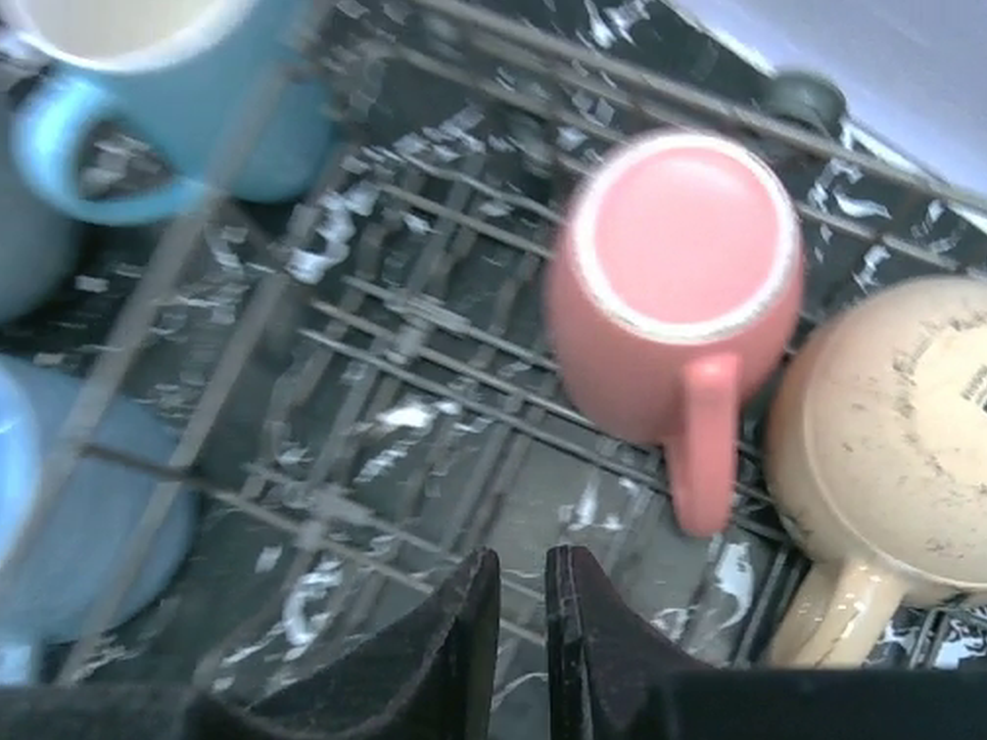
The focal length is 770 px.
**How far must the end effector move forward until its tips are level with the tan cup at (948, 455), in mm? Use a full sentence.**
Along the gripper's pointing direction, the tan cup at (948, 455) lies ahead of the fingertips by 46 millimetres.

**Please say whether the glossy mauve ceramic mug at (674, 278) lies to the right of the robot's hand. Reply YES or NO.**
YES

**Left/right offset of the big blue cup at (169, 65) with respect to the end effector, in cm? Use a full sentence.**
The side-to-side move that centers the gripper on the big blue cup at (169, 65) is 10.7 centimetres left.

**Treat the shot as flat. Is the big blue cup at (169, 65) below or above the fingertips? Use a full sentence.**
The big blue cup at (169, 65) appears above the fingertips in the shot.

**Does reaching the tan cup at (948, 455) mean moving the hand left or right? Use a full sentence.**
From the hand's current position, the tan cup at (948, 455) is to the right.

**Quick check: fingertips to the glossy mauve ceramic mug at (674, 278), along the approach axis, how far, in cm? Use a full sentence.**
The approach depth from the fingertips to the glossy mauve ceramic mug at (674, 278) is about 8.1 centimetres.

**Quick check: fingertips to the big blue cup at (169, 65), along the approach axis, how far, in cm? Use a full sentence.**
The forward offset of the big blue cup at (169, 65) from the gripper's fingertips along the tool axis is 15.7 centimetres.

